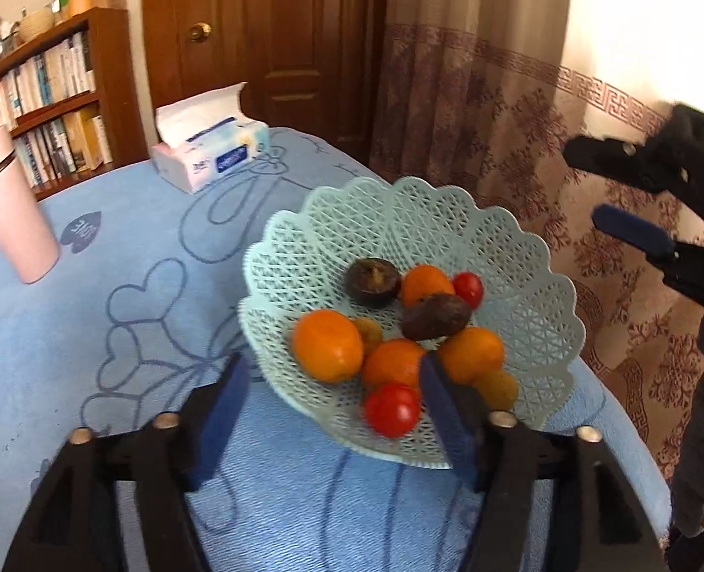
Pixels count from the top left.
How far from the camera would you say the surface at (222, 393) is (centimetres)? 8.6 cm
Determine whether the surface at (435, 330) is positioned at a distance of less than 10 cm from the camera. No
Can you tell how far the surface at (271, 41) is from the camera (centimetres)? 77.5 cm
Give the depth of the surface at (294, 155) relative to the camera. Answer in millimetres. 384 mm
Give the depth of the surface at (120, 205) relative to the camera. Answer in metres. 0.293 m
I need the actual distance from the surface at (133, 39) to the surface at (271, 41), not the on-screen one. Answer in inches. 19.1 in
